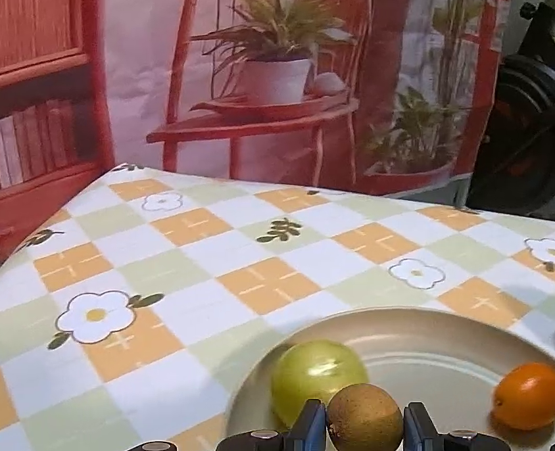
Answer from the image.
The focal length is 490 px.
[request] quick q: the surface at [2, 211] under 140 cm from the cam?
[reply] Yes.
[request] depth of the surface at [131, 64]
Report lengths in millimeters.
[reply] 694
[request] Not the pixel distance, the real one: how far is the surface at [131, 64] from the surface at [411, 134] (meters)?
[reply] 0.700
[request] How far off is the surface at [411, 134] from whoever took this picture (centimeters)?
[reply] 113.9
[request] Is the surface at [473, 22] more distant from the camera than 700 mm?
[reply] Yes.
